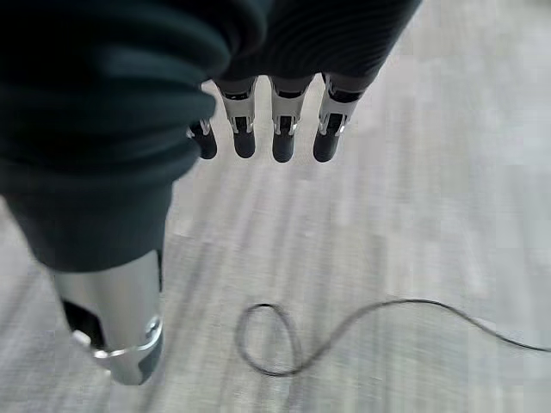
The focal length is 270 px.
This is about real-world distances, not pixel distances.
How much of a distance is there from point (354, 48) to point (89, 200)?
7.0 cm

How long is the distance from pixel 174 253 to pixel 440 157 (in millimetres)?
746

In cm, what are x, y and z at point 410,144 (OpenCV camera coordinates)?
(41.8, -20.9, 76.6)

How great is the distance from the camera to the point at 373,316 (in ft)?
1.829

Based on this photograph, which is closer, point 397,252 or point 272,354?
point 272,354

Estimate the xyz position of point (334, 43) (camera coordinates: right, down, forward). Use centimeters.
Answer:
(1.8, -4.3, 6.6)

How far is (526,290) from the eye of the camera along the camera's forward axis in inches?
24.25

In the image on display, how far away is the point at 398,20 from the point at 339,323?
0.557 metres

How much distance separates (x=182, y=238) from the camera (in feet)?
1.872

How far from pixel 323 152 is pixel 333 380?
48.0 cm

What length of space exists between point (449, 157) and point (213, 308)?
0.744m

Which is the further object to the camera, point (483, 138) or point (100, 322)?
point (483, 138)

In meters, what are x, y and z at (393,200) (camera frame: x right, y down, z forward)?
(0.332, -0.048, 0.683)

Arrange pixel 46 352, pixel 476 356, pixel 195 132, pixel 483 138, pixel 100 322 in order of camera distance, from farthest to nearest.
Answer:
pixel 483 138 > pixel 476 356 > pixel 46 352 > pixel 195 132 > pixel 100 322

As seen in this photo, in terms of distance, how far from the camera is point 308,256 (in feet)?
1.945

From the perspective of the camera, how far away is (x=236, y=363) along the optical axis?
0.487 meters

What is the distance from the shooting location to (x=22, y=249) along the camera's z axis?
0.507 metres

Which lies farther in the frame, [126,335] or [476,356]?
[476,356]

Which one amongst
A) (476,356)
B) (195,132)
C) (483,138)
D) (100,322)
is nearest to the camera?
(100,322)

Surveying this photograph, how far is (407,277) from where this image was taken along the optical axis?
60.1 cm

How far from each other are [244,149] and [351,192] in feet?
1.815

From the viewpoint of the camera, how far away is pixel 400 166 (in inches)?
28.74

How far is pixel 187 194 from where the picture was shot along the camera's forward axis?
618 millimetres
